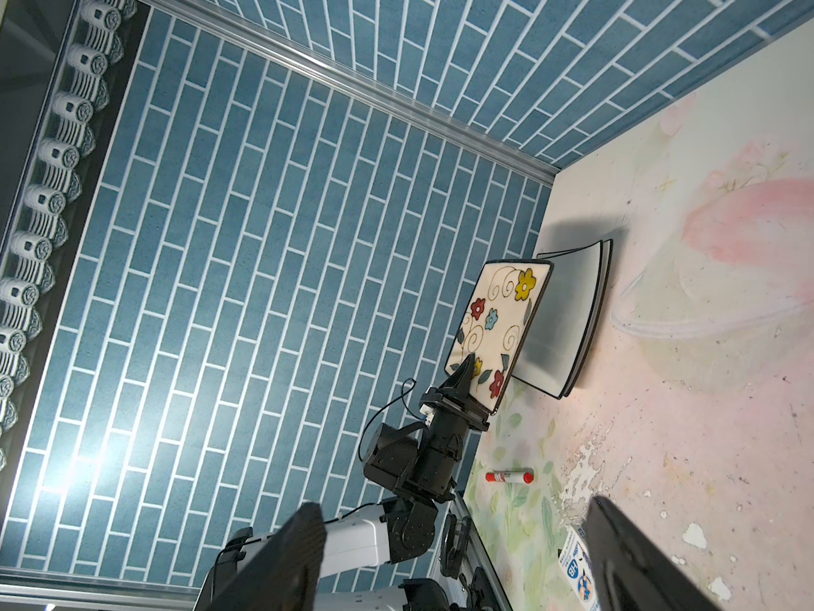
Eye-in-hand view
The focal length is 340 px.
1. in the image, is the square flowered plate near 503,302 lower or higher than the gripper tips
In the image, the square flowered plate near 503,302 appears higher than the gripper tips.
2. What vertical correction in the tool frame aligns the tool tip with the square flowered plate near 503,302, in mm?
It's 127 mm down in the gripper's frame.
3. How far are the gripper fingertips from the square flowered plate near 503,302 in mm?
I'd put it at 447 mm.
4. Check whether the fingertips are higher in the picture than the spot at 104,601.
Yes.
